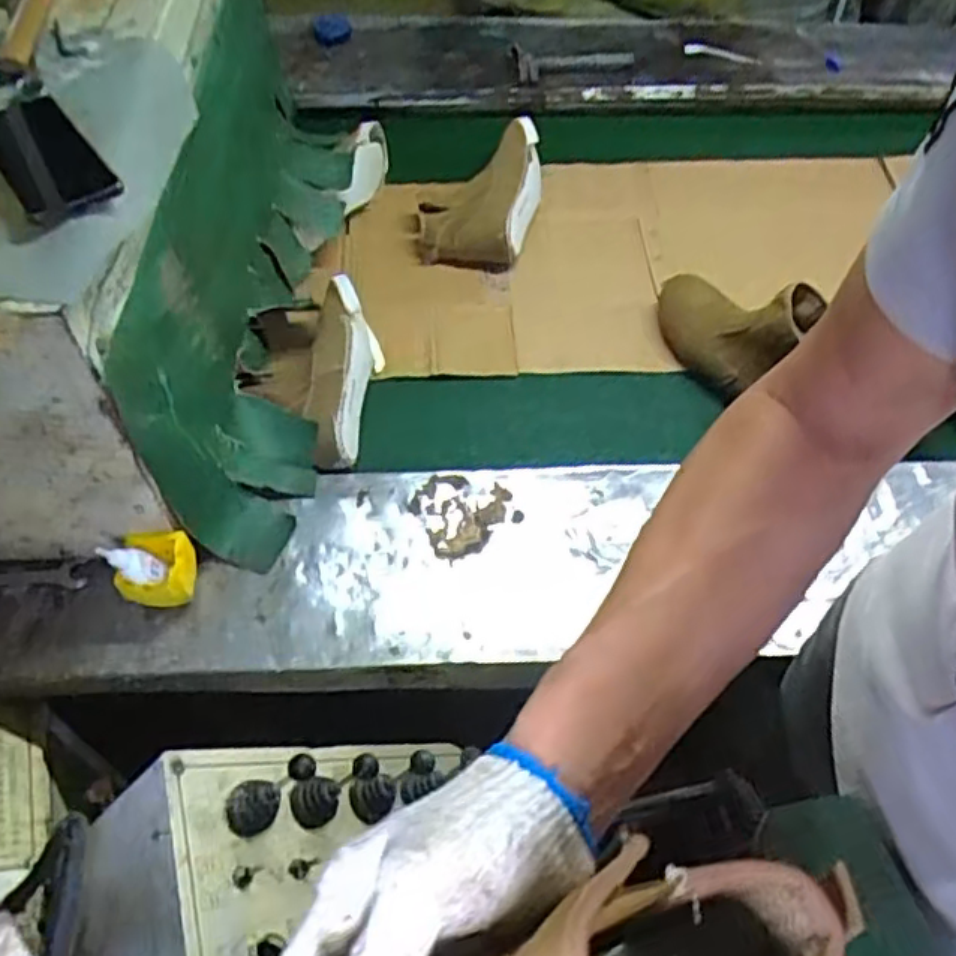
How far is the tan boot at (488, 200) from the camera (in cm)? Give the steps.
Opposite edges: (512, 120), (511, 266)
Actual span ≈ 21.4 cm
Span in the image = sqrt((512 - 511)^2 + (266 - 120)^2) = 146 px
Focal length ≈ 840 px
Depth = focal length * actual span / span in the image = 840 * 21.4 / 146 = 123.1 cm
